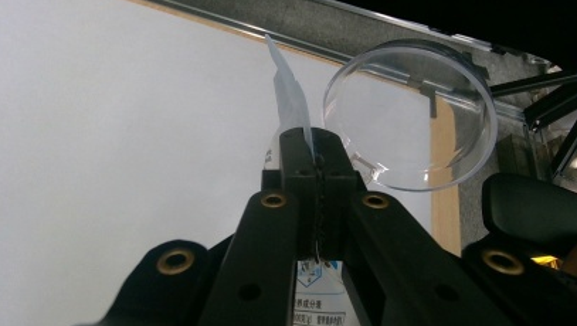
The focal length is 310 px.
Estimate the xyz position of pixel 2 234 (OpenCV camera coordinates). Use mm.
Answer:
(-208, 52, 220)

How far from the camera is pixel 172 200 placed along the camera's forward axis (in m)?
0.257

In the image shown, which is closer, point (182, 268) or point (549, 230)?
point (182, 268)

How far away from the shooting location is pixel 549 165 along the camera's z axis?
129.5 cm

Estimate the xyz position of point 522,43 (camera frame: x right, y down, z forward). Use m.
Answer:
(1.016, -0.521, 1.332)

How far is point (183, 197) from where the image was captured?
259 mm

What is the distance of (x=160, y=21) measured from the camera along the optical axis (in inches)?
13.20

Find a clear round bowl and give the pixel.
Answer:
(413, 115)

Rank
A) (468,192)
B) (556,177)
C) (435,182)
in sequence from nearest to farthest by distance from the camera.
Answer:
(435,182) < (468,192) < (556,177)

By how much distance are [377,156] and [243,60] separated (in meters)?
0.218

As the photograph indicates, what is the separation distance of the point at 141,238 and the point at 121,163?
68mm

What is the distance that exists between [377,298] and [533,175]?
1.545 meters

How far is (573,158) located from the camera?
1.230 m

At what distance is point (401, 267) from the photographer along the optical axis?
0.058 metres

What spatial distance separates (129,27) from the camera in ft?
1.060

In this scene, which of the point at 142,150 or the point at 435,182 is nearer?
the point at 435,182

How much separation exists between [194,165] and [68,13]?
0.217m

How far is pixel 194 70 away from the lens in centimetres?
31.8
